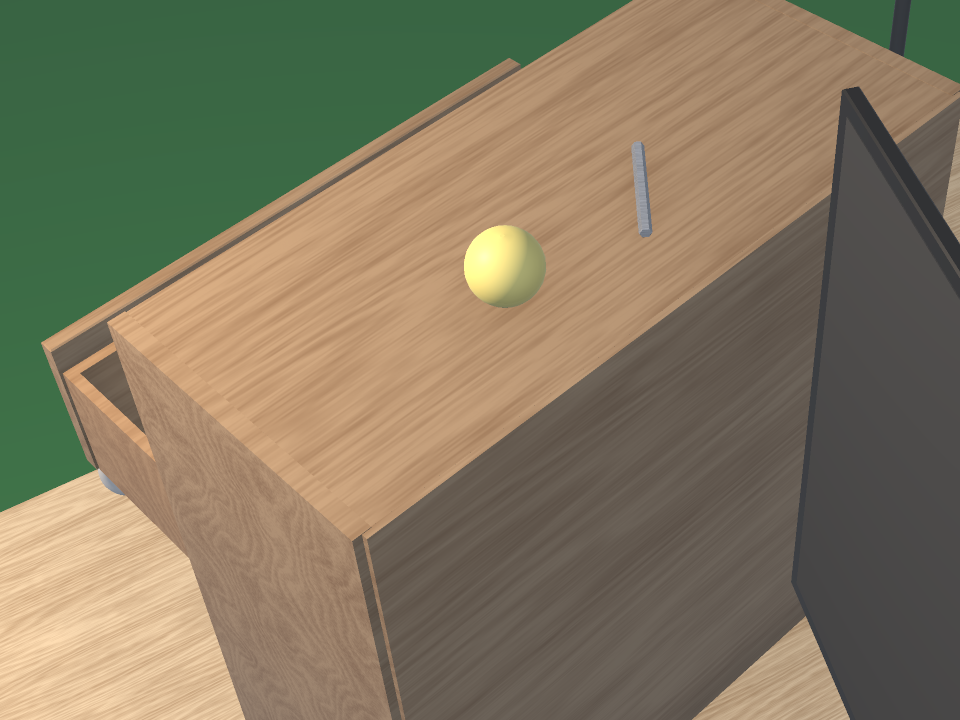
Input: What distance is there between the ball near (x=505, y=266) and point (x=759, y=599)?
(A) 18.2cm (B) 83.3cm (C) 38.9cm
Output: C
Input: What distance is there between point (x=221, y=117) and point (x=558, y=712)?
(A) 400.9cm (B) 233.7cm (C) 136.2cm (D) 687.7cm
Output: B
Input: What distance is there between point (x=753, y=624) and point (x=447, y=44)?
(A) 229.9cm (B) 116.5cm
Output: A
